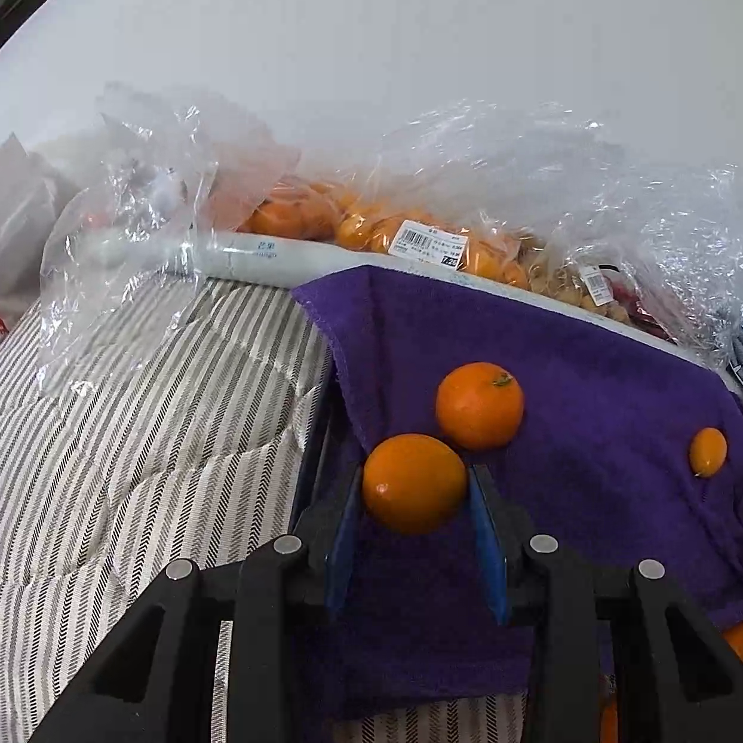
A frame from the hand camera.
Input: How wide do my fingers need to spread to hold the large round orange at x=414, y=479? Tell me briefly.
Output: Just about 3 cm.
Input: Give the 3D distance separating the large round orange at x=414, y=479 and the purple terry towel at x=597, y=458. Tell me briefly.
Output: approx 14 cm
